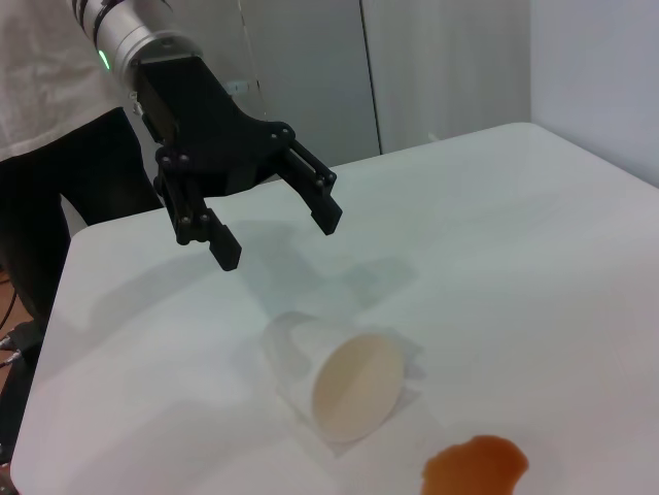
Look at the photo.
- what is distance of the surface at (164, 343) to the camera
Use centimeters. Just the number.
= 53.5
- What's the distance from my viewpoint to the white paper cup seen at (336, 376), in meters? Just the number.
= 0.469
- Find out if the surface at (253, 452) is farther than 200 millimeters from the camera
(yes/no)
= yes
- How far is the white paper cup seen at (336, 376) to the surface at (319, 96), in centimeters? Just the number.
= 148.7
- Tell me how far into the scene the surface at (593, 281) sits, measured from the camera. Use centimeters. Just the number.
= 53.2
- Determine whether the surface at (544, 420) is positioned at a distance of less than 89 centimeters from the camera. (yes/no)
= yes
